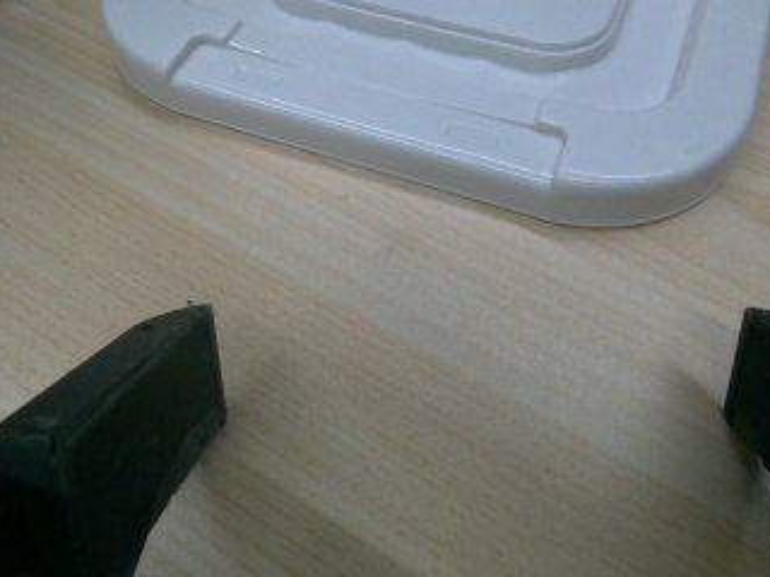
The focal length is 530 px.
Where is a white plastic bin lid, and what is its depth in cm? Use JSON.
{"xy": [561, 109], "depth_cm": 11.4}
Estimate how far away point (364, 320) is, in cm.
10.5
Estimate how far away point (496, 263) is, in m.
0.111
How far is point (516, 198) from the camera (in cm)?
11.3
